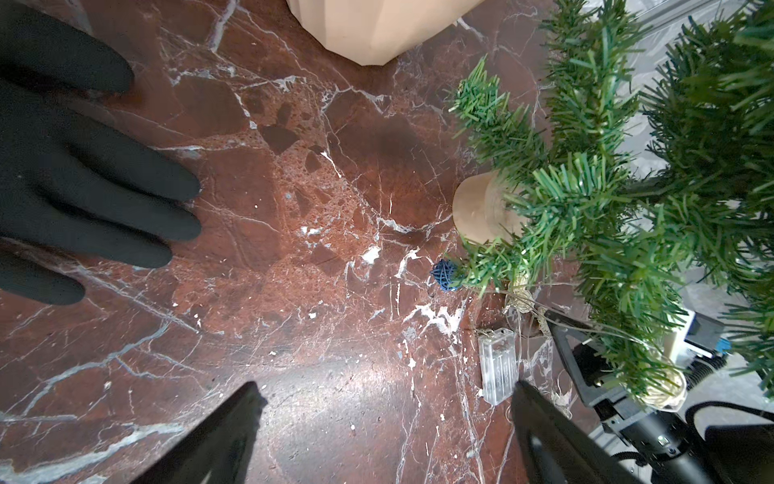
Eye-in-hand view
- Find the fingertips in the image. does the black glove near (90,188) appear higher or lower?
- higher
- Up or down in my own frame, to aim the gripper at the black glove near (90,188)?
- up
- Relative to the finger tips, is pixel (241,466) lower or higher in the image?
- lower
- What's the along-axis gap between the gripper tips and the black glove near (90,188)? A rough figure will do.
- ~9 cm
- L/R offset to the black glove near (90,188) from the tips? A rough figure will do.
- 17 cm left
